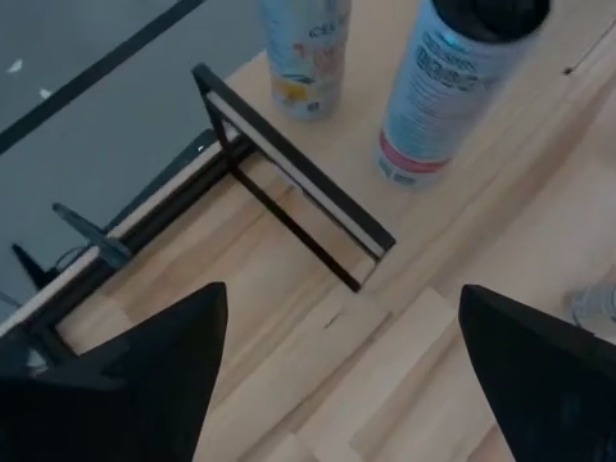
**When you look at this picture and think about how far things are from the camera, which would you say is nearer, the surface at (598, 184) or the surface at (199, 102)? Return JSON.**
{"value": "surface at (598, 184)"}

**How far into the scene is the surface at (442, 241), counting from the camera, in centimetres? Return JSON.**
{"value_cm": 46.1}

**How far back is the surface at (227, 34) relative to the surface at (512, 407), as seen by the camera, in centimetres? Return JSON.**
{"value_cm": 148.9}

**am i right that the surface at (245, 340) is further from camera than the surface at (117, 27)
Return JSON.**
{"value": false}

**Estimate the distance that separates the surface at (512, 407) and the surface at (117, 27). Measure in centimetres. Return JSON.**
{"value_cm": 187.2}

